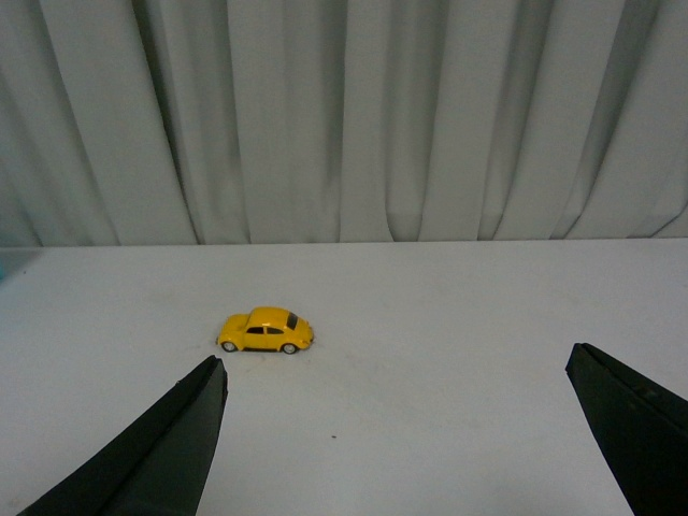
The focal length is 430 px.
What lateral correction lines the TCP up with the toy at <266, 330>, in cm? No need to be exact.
left by 9
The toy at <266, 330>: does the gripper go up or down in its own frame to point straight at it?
down
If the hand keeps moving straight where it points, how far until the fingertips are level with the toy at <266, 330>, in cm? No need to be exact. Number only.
27
